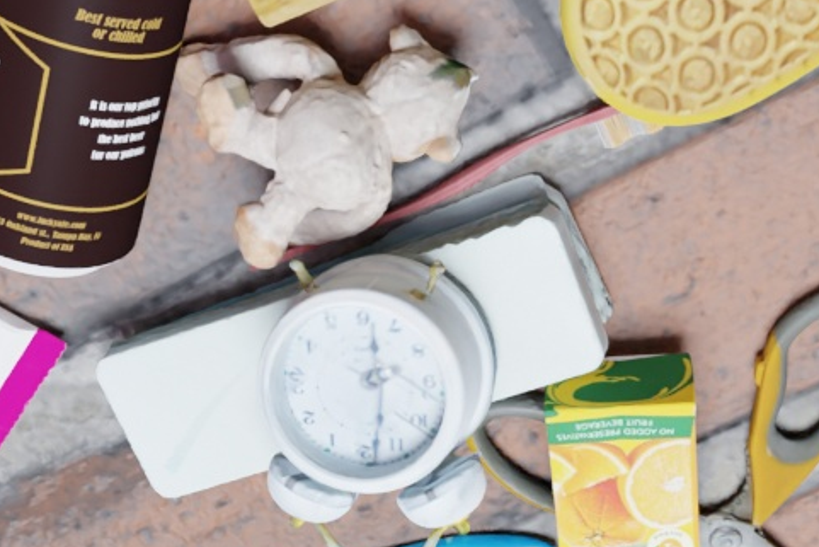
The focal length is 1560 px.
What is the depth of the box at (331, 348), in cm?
61.7
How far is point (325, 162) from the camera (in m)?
0.52
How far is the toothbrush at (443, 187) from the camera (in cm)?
59.8
